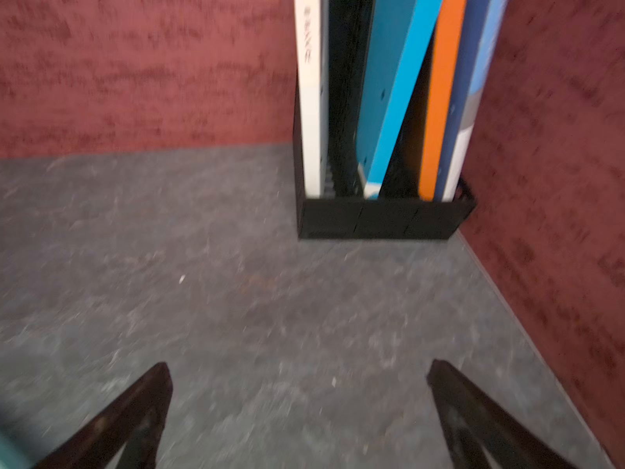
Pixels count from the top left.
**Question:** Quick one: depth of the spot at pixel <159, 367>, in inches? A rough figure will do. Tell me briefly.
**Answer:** The spot at pixel <159, 367> is at a depth of 3 inches.

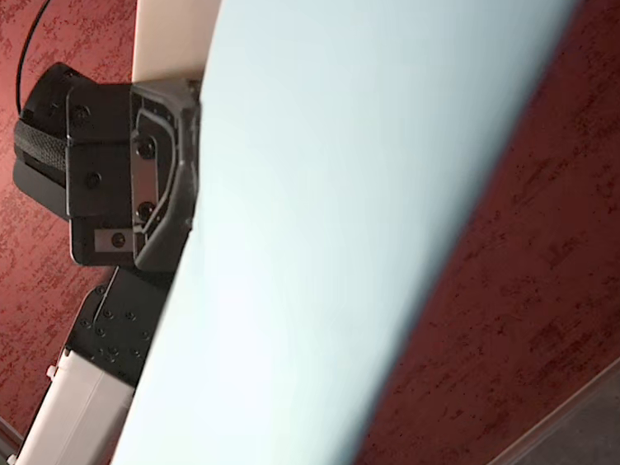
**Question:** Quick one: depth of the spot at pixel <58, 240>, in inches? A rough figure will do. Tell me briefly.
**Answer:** The spot at pixel <58, 240> is at a depth of 26 inches.

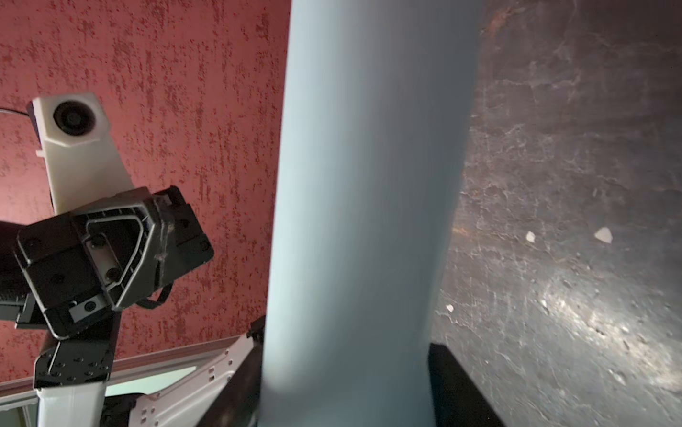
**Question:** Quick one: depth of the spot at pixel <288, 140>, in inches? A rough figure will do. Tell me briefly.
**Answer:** The spot at pixel <288, 140> is at a depth of 3 inches.

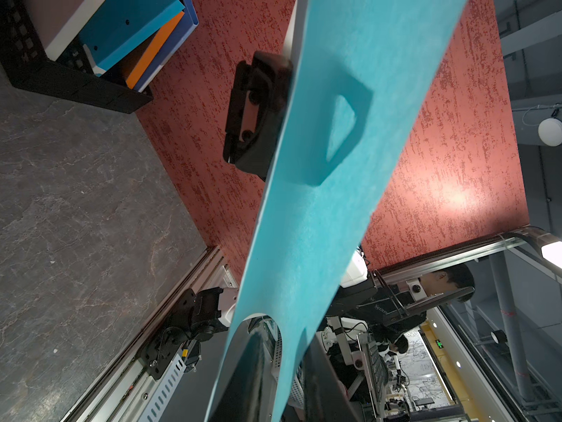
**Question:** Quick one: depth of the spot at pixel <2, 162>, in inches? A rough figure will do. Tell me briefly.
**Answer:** The spot at pixel <2, 162> is at a depth of 15 inches.

